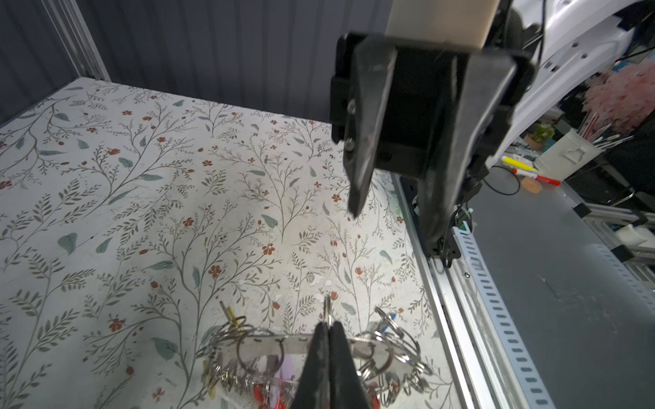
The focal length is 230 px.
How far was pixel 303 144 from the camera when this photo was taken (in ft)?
1.74

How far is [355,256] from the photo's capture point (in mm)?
373

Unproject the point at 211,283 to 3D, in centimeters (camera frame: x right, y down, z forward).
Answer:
(-15.2, 9.6, 30.0)

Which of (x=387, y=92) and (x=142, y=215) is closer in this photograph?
(x=387, y=92)

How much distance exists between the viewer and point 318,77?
0.58m

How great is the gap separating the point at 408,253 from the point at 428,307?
0.09 meters

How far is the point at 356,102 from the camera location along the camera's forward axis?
0.330ft

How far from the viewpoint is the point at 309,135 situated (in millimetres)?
556

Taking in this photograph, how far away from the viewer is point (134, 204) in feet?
1.14

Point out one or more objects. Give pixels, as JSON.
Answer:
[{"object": "keyring", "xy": [282, 354]}]

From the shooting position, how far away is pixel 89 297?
0.861ft

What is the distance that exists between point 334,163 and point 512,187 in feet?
1.58

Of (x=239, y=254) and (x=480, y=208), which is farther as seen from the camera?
(x=480, y=208)

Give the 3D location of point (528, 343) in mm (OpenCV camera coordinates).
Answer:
(302, 195, 345)

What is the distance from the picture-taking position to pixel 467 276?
0.39 meters

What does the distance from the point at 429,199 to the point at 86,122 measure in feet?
2.01

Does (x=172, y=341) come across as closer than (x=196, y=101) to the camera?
Yes

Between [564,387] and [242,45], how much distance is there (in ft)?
2.64
